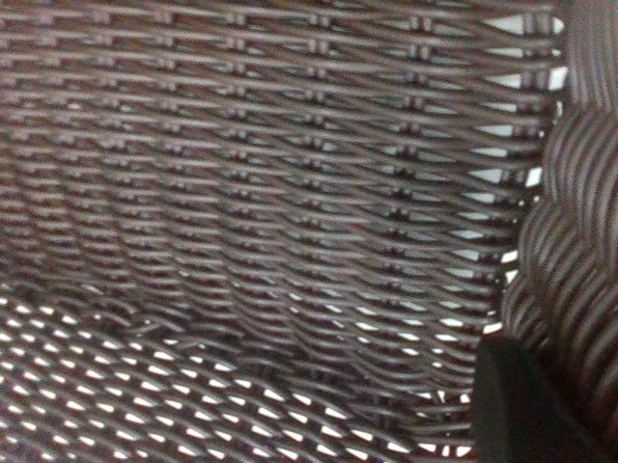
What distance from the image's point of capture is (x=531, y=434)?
0.09 meters

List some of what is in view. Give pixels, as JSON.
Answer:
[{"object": "basket", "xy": [270, 222]}]

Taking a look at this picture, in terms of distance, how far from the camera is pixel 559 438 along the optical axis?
8.8cm

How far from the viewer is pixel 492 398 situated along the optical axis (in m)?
0.11

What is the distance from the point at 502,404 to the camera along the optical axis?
0.10m

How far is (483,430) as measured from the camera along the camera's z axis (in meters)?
0.12
